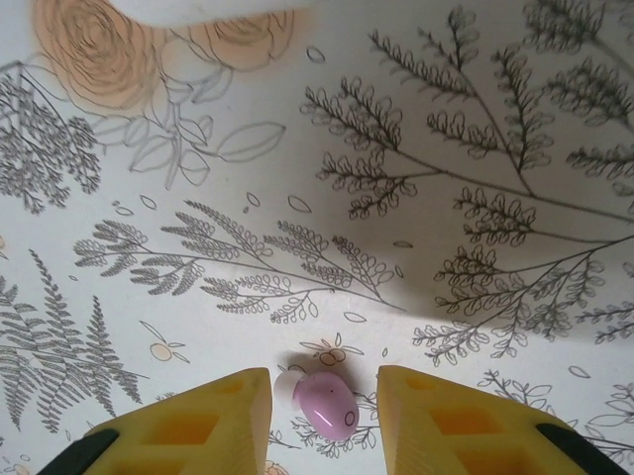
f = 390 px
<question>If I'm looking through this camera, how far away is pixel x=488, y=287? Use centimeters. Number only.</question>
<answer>9.9</answer>
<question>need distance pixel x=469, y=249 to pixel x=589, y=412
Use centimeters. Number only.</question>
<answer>5.9</answer>
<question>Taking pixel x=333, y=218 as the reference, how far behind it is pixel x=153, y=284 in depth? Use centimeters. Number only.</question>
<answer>2.6</answer>
